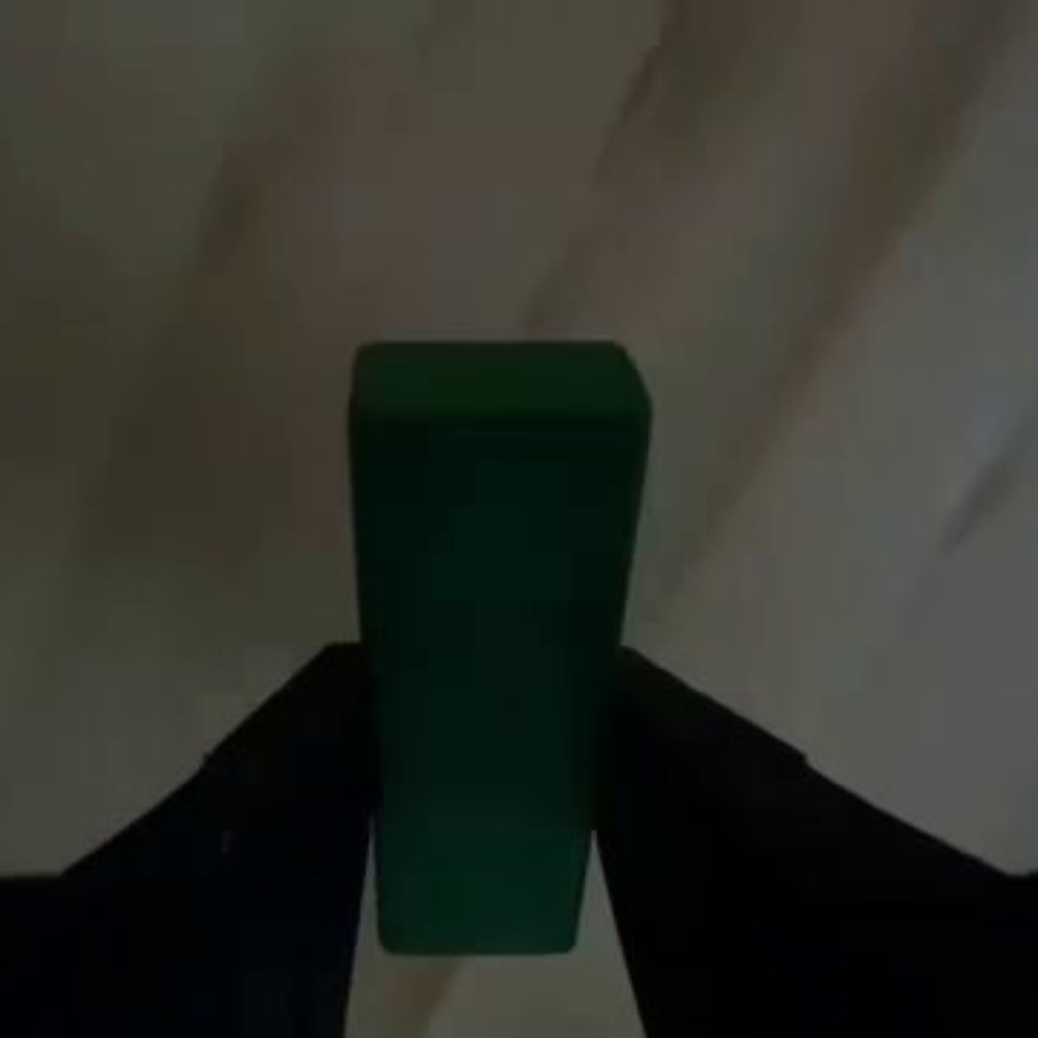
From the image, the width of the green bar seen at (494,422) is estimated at 2 cm.
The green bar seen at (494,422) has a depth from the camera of 7 cm.
